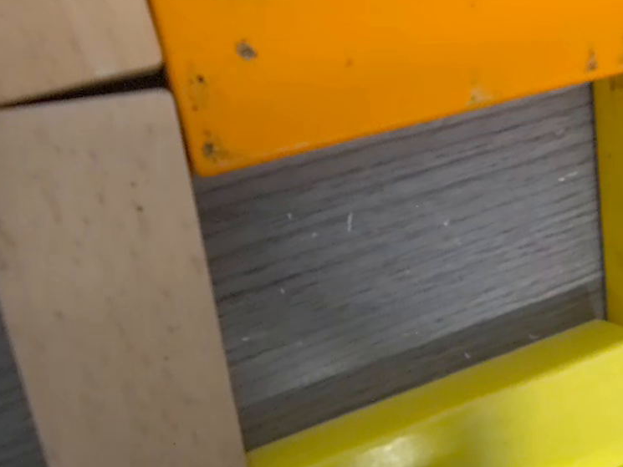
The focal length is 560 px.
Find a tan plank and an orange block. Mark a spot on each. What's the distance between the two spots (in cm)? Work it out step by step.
Tan plank: at (74, 173), depth ≈ 7.8 cm
Orange block: at (325, 41), depth ≈ 8.8 cm
Gap across the image ≈ 4.1 cm
Depth gap = 8.8 - 7.8 = 1.0 cm
Total distance = √(gap across the image² + depth gap²) = √(4.1² + 1.0²) = 4.2 cm
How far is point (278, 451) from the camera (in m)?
0.11
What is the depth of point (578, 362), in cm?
11.8
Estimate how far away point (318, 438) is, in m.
0.11
